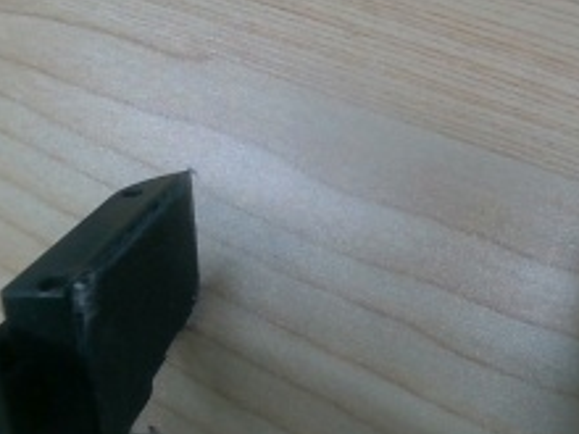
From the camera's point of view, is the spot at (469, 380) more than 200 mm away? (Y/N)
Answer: N
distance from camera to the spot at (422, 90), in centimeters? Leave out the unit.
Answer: 12.0
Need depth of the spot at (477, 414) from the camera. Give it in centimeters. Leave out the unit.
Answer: 9.2
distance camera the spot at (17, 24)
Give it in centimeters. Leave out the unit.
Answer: 13.9
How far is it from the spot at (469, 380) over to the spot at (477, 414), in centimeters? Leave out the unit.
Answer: 0.5
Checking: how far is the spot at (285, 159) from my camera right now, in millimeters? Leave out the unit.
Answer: 117
